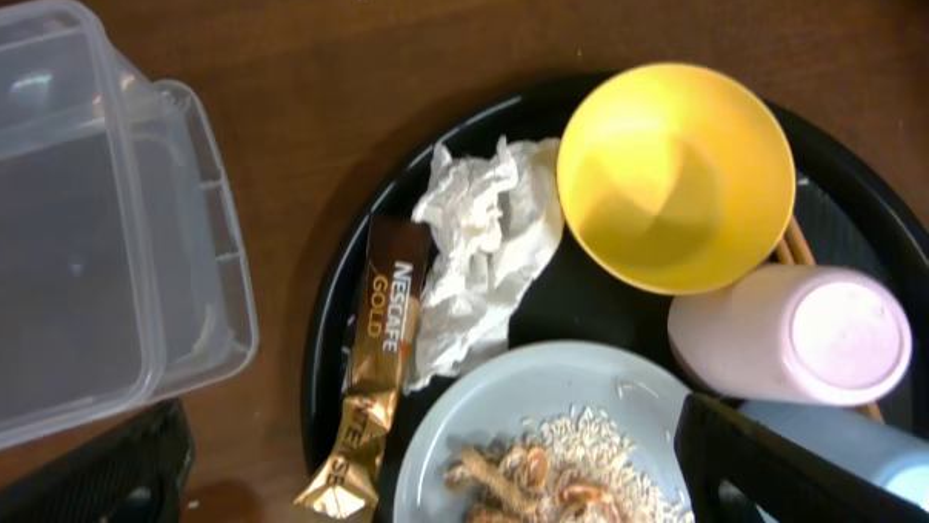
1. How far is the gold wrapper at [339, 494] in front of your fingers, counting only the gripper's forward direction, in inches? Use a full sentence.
Along the gripper's pointing direction, the gold wrapper at [339, 494] lies ahead of the fingertips by 4.0 inches.
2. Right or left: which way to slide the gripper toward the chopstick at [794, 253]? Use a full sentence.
In the photo, the chopstick at [794, 253] is found to the right of the gripper.
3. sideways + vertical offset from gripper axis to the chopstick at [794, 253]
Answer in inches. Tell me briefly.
Go 8.1 inches right and 2.2 inches down.
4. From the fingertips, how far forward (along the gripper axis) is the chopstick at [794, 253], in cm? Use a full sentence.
In the gripper's forward direction, the gap from the tips to the chopstick at [794, 253] measures 18.6 centimeters.
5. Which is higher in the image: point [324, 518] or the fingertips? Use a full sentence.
The fingertips are higher in the image.
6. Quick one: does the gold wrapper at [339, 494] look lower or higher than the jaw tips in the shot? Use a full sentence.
In the shot, the gold wrapper at [339, 494] appears lower than the jaw tips.
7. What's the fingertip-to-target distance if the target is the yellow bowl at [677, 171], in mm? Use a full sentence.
Measured at the fingertips, my distance to the yellow bowl at [677, 171] is 257 millimeters.
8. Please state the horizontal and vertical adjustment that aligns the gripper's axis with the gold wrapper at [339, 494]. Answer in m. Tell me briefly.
Move 0.050 meters left and 0.152 meters down.
